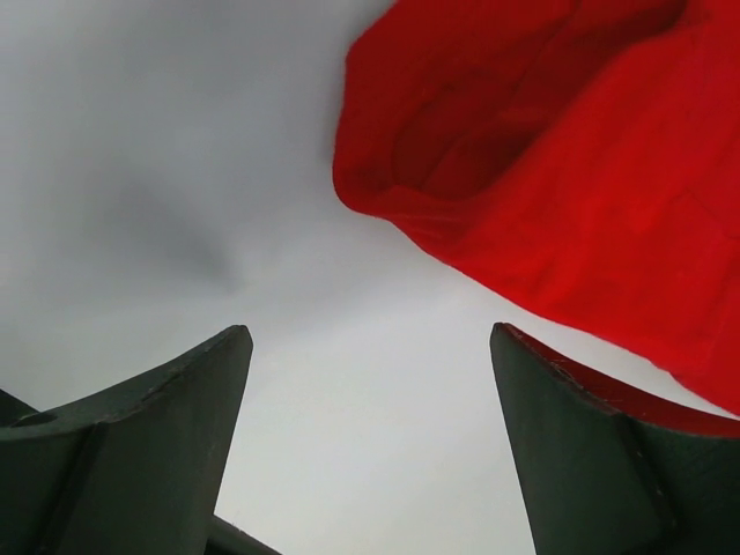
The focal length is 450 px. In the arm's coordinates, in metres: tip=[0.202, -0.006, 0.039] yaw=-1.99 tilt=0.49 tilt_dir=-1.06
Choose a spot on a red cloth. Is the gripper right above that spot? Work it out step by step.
Red cloth: at (548, 143)
Going straight down, the gripper lands at: (343, 287)
Gap right in the picture ~ 0.066 m
Gap up in the picture ~ 0.057 m
Picture right, in the arm's axes = (cos(yaw), sin(yaw)) = (cos(-1.99), sin(-1.99)) = (-0.407, -0.913)
Picture up, in the arm's axes = (-sin(yaw), cos(yaw)) = (0.913, -0.407)
Move = gap right * picture right + gap up * picture up = 0.066 * (-0.407, -0.913) + 0.057 * (0.913, -0.407) = (0.025, -0.083) m
Goal = tip + move = (0.202, -0.006) + (0.025, -0.083) = (0.227, -0.089) m
Distance to move = sqrt(0.025**2 + (-0.083)**2) = 0.087 m
Lined up (within 0.02 m)? 0.087 >= 0.02, so no
